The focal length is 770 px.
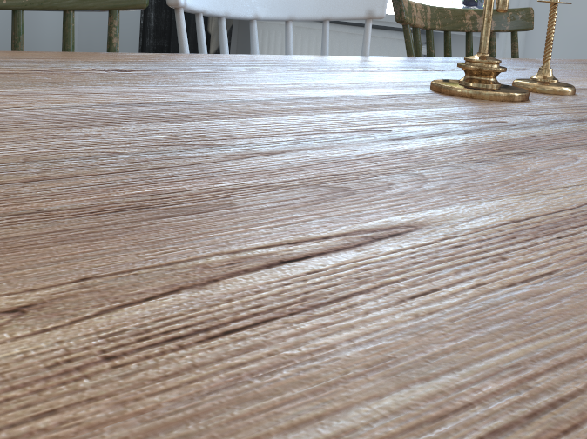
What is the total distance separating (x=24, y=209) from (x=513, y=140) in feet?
1.31

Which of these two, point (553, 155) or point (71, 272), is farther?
point (553, 155)

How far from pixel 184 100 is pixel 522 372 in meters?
0.48

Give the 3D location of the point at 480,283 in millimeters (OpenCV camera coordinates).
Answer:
(66, 22, 280)

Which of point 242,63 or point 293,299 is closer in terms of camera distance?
point 293,299

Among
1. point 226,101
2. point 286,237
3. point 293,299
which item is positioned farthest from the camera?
point 226,101

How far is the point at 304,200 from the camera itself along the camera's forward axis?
14.7 inches

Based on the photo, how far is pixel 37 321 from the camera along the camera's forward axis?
0.73 feet

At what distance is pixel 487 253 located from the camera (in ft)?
1.03

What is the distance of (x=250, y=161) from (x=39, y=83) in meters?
0.31

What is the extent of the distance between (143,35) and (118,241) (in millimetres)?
3725

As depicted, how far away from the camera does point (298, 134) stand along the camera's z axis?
1.79ft

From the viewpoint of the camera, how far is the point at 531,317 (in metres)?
0.25

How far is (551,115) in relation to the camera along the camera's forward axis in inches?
30.1

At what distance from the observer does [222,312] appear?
0.24 meters

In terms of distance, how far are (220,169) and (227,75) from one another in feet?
1.48

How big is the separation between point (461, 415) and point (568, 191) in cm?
28

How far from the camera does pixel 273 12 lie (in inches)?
49.4

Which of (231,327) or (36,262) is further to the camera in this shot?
(36,262)

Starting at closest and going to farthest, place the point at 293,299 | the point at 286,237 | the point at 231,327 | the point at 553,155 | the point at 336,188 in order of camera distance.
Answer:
the point at 231,327
the point at 293,299
the point at 286,237
the point at 336,188
the point at 553,155

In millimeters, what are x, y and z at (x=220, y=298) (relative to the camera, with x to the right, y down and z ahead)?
(-23, 25, 249)

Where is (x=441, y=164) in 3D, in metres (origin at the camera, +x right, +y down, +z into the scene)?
(0.09, -0.03, 0.48)

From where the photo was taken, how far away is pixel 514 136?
61cm
